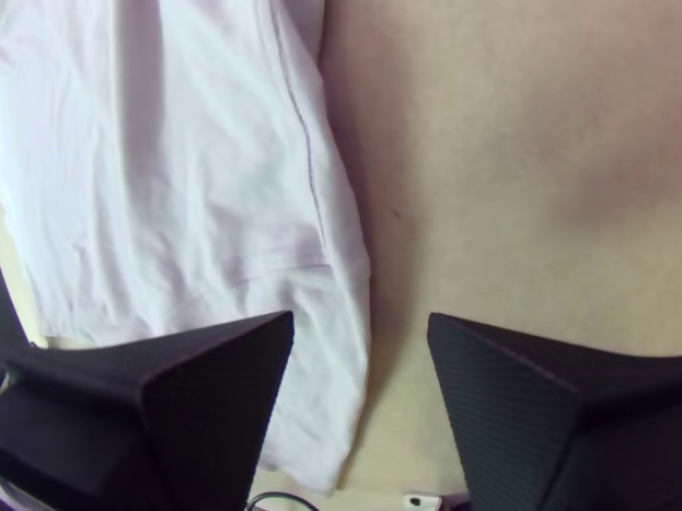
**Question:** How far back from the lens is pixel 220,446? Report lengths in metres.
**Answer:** around 0.067 m

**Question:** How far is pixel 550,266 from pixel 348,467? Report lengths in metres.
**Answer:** around 0.184 m

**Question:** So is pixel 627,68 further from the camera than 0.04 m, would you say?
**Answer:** yes

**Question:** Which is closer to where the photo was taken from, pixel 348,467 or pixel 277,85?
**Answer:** pixel 277,85

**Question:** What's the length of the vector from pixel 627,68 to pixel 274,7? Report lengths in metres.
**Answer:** around 0.139 m

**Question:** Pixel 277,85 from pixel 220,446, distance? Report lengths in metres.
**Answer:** around 0.135 m

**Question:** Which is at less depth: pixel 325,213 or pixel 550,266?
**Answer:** pixel 550,266

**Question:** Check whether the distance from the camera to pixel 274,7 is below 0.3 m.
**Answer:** yes

